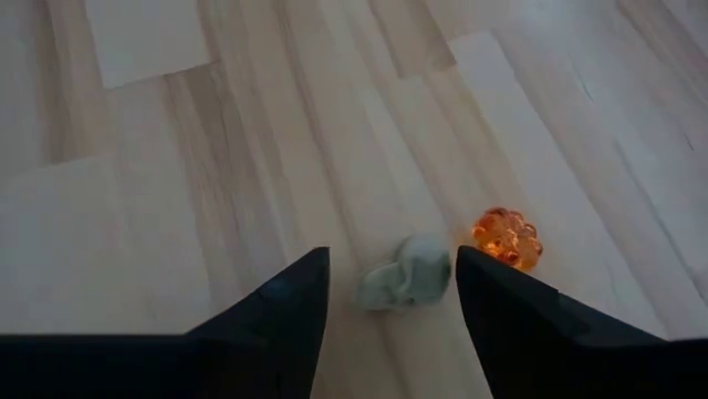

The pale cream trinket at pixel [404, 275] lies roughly 0.011 m from the fingertips.
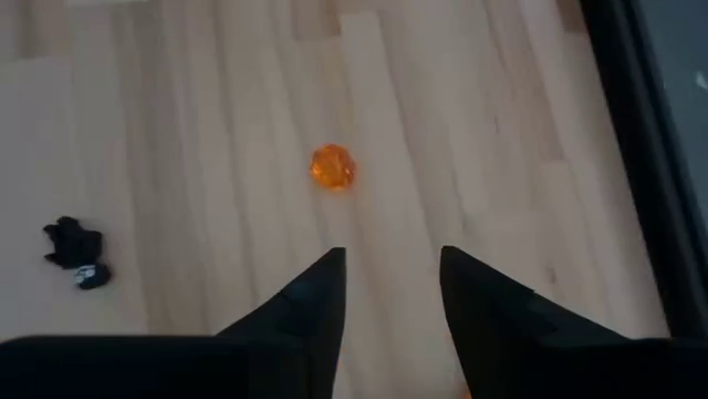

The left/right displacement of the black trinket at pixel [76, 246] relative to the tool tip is 0.136 m left.
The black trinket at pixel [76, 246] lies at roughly 0.162 m from the camera.
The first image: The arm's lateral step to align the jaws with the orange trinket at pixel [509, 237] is 0.041 m right.
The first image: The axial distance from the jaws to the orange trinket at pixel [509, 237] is 0.013 m.
